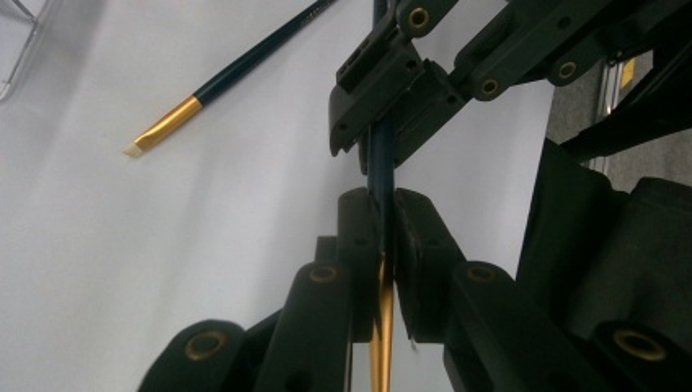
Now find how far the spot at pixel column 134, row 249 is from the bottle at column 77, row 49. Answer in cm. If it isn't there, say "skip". skip
what is distance of the spot at pixel column 416, row 222 to the camera
Answer in cm. 8.7cm
Where in the image do you see a dark-handled paintbrush, and how far from the camera (in cm)? If it isn't there, say "skip". column 381, row 164, 9.9cm
